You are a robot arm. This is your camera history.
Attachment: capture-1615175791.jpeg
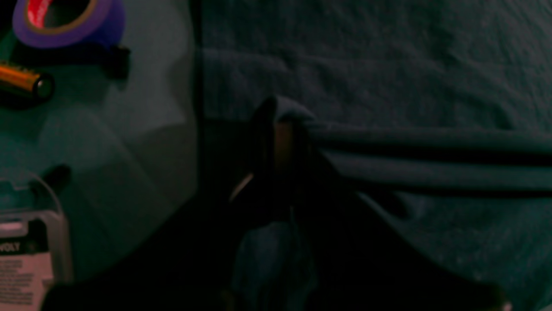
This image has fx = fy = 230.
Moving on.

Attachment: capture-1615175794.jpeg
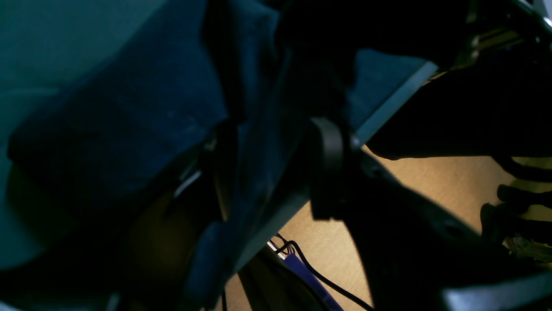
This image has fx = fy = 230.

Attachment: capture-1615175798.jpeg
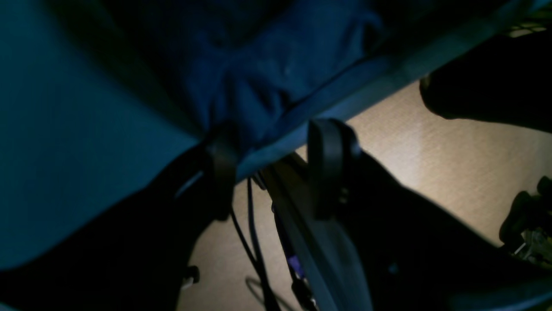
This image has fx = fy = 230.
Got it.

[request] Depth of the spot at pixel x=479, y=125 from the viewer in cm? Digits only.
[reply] 107.5
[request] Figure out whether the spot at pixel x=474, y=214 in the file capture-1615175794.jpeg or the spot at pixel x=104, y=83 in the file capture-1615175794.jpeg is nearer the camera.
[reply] spot at pixel x=104, y=83 in the file capture-1615175794.jpeg
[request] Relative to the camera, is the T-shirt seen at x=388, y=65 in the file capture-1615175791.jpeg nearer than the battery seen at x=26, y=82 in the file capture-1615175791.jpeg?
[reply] No
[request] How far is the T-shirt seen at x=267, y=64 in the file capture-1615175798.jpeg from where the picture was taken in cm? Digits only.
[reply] 12.0
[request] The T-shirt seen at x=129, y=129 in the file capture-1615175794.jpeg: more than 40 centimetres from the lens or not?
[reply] No
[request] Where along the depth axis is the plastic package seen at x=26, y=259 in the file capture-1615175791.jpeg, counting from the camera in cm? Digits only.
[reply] 9.1
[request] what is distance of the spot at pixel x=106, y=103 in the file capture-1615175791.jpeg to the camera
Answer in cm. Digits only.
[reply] 11.9
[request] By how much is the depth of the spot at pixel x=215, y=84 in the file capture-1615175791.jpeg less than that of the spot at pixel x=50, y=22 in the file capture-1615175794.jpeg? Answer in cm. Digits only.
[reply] 2.2
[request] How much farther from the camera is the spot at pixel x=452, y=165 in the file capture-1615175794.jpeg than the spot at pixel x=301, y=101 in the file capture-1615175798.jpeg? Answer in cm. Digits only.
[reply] 117.4
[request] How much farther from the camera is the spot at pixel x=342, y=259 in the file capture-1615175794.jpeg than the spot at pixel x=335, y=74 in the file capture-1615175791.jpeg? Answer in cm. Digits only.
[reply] 89.5
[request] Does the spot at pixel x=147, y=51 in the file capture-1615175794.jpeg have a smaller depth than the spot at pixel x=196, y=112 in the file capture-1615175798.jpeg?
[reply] No
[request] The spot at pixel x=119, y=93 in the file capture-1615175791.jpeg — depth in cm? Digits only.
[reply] 12.1
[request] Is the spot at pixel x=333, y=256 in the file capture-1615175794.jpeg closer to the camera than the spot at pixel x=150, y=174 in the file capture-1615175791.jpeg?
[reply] No
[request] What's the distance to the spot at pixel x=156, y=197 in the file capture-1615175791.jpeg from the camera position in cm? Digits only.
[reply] 11.8
